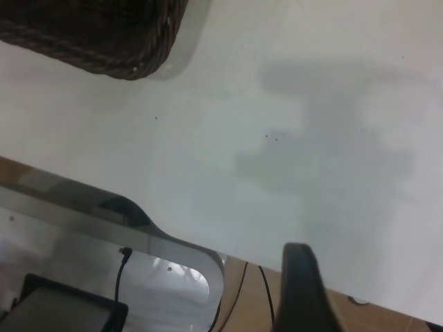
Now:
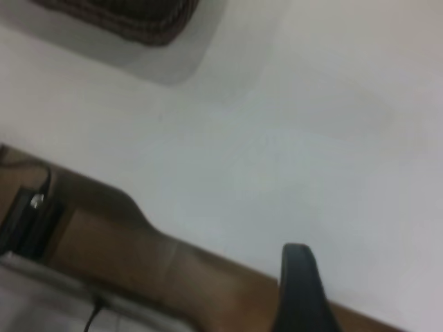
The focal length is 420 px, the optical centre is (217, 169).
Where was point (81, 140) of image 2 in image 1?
[75, 147]
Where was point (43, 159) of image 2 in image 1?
[41, 168]
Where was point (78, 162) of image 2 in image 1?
[77, 170]
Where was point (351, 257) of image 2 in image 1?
[364, 255]
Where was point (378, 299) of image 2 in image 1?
[388, 293]
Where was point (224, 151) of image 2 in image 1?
[229, 151]
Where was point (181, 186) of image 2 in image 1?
[187, 191]
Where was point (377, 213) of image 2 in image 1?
[396, 210]
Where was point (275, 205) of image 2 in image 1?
[286, 206]
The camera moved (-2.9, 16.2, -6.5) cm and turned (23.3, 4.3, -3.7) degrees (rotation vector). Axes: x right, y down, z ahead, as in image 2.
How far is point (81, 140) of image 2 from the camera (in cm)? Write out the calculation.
Same point in image 1: (75, 147)
Lens distortion: small
Corrected for the turn = (75, 147) rotated by (-23.3, -4.3, 3.7) degrees = (25, 315)
Parallax in y = 315 - 140 = 175 px
Pixels from centre = 315 - 169 = 146 px
Depth = (focal length × move down - pixels from centre × move ahead) / parallax = (420 × 16.2 - 146 × (-6.5)) / 175 = (6804 - (-949)) / 175 = 7753 / 175 = 44.3 cm
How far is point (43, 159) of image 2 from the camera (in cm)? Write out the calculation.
Same point in image 1: (41, 168)
Lens distortion: small
Corrected for the turn = (41, 168) rotated by (-23.3, -4.3, 3.7) degrees = (-20, 338)
Parallax in y = 338 - 159 = 179 px
Pixels from centre = 338 - 169 = 169 px
Depth = (focal length × move down - pixels from centre × move ahead) / parallax = (420 × 16.2 - 169 × (-6.5)) / 179 = (6804 - (-1098.5)) / 179 = 7902.5 / 179 = 44.1 cm
